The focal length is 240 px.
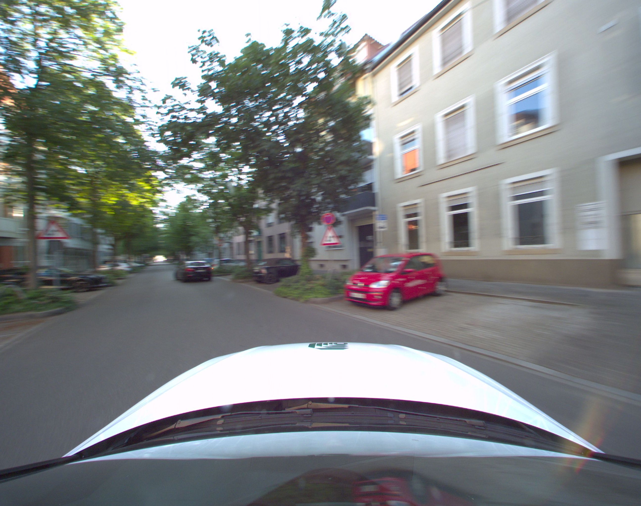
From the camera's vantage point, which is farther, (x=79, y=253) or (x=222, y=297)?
(x=79, y=253)

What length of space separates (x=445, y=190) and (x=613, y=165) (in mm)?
4865

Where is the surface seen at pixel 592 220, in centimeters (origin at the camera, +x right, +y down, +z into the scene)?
(803, -93, 721)

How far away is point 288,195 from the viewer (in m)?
9.27

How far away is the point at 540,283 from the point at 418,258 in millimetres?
4659

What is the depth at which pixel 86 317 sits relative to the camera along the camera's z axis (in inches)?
280

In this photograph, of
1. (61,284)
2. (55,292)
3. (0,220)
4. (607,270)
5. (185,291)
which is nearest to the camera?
(607,270)

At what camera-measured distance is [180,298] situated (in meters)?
9.59

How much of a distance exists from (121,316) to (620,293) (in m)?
13.8

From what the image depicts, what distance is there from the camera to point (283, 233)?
81.9ft

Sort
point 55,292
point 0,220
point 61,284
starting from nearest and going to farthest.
point 55,292
point 61,284
point 0,220

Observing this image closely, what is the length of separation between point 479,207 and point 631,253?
13.8 feet

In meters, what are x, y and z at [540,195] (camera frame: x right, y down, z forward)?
(7.43, -1.90, 8.26)

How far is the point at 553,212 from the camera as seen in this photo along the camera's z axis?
794 centimetres

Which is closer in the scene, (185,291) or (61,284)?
(185,291)

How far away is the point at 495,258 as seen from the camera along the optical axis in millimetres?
9328

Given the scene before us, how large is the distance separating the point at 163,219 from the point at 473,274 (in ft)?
128

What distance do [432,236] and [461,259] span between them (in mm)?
1713

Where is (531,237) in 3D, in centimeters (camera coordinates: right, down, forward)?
(723, -50, 842)

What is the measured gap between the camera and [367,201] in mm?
13808

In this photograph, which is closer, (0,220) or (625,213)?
(625,213)

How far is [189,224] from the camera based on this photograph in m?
40.3

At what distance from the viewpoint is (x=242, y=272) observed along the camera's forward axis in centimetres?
1574
